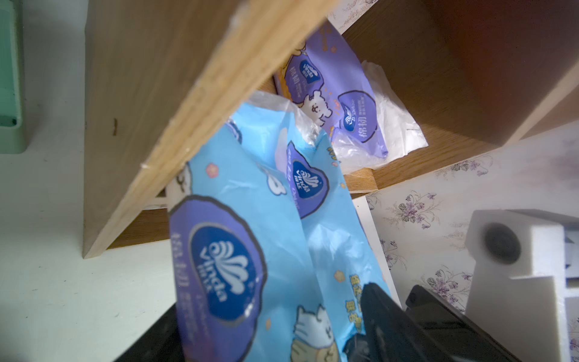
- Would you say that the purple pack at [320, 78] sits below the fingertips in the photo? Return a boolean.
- False
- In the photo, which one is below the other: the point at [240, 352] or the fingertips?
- The point at [240, 352]
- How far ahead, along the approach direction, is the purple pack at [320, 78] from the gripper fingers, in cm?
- About 12.1 cm
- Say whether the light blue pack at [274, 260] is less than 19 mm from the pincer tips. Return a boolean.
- False
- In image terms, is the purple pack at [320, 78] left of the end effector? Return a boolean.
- False
